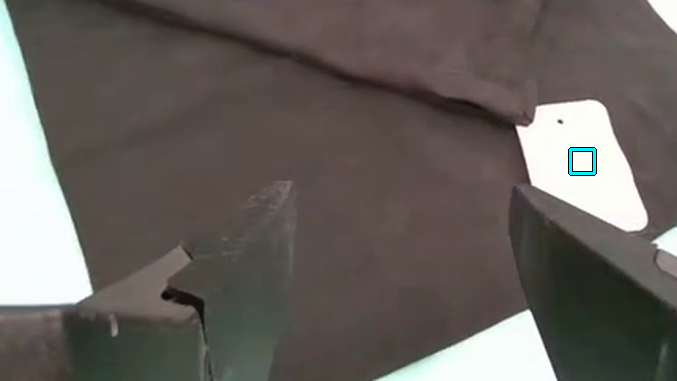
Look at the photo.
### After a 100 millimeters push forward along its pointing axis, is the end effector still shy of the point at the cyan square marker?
no

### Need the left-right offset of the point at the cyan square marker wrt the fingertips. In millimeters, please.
75 millimeters right

